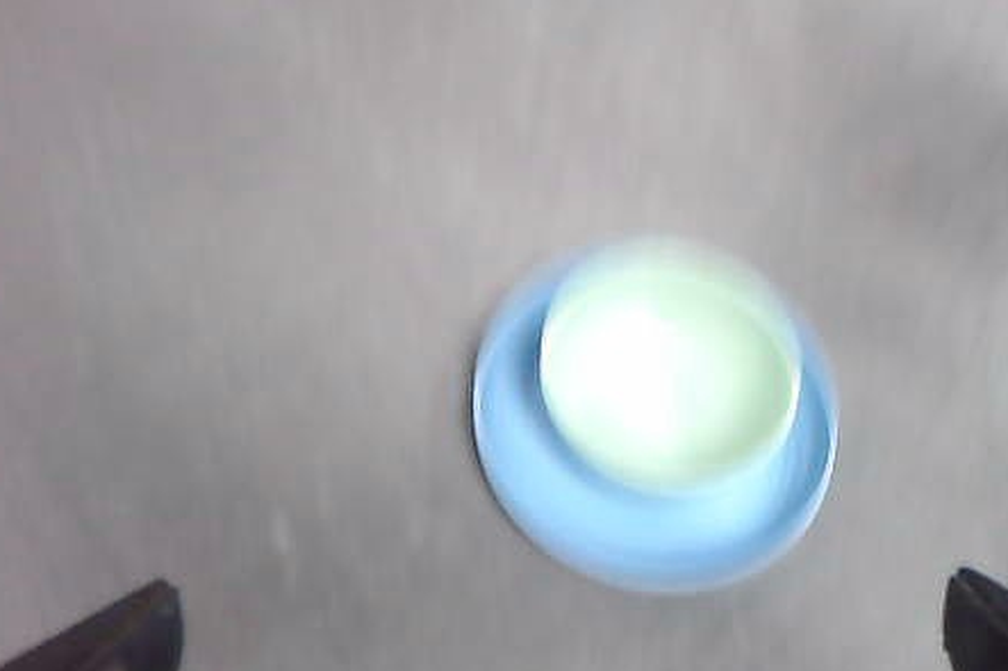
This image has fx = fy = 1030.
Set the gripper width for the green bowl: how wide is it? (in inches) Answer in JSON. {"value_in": 5.6}
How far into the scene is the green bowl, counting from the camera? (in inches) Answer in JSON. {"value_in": 23.8}
